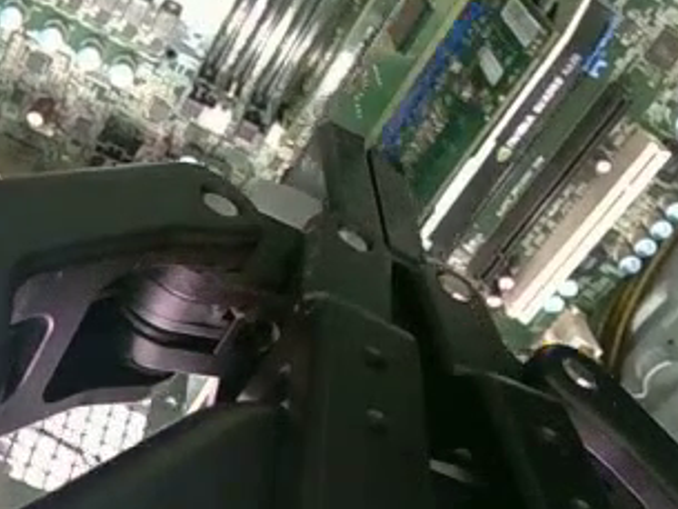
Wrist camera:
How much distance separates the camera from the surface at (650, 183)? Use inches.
About 13.3 inches from the camera.
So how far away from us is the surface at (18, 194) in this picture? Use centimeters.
The surface at (18, 194) sits about 9.6 centimeters away.
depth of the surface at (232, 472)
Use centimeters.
About 8.1 centimeters.
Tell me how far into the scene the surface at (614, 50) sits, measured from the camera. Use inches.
12.2 inches or so.
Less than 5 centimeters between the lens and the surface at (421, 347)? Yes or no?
no
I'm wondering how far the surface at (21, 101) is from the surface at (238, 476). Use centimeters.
Straight line: 26.6 centimeters.
